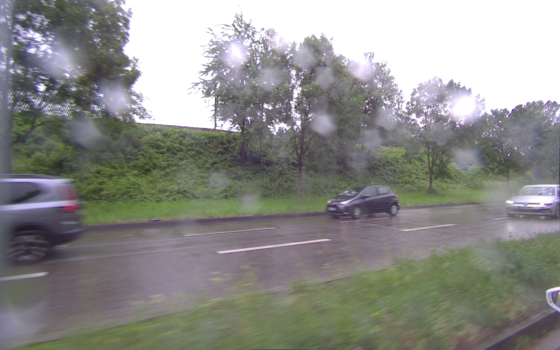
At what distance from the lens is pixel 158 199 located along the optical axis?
1685cm

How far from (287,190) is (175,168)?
27.9ft

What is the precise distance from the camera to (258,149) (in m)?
26.5

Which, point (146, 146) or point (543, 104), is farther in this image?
point (543, 104)

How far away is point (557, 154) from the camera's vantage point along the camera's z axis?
129ft

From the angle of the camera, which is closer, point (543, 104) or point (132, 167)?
point (132, 167)

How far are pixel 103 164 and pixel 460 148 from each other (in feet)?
87.3

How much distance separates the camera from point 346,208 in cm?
1377

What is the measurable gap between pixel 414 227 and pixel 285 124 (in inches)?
503

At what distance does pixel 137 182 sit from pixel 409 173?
29740 millimetres

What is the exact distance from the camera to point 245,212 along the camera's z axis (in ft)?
44.1

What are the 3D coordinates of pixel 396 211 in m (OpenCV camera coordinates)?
(5.85, 1.71, 14.65)

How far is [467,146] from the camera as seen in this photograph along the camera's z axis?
2442 centimetres

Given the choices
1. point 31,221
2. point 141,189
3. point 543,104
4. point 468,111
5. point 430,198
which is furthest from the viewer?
point 543,104

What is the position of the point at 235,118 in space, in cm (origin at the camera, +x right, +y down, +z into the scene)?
(-375, -452, 2294)

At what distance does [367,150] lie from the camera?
34.9 metres

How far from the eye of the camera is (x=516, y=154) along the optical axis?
3289 cm

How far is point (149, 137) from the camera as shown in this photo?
23309 mm

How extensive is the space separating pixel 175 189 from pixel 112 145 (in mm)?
5655

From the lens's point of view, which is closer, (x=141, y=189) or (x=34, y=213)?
(x=34, y=213)

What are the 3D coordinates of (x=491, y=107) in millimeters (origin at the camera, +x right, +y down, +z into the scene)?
(24844, -7965, 34105)

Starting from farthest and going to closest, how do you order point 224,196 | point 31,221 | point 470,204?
point 470,204 → point 224,196 → point 31,221

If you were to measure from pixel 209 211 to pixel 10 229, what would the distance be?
25.4 feet
